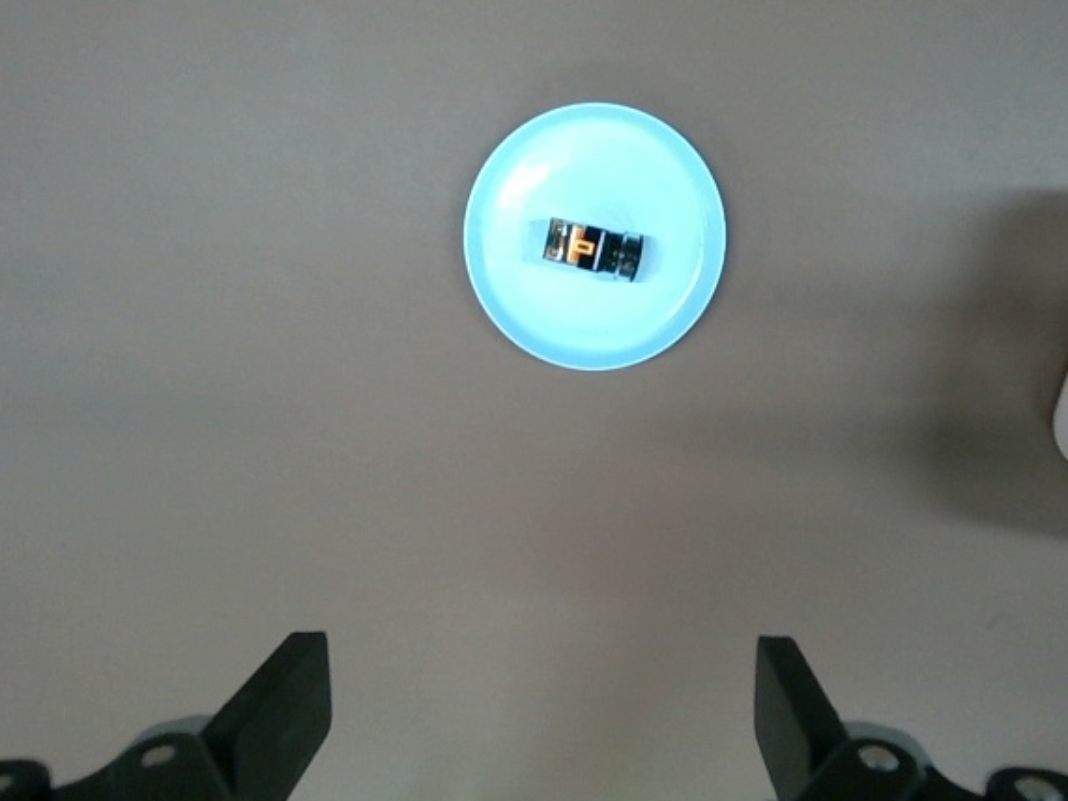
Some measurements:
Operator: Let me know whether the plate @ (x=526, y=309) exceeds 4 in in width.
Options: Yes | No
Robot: Yes
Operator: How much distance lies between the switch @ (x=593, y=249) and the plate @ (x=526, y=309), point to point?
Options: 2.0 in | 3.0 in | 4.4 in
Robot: 3.0 in
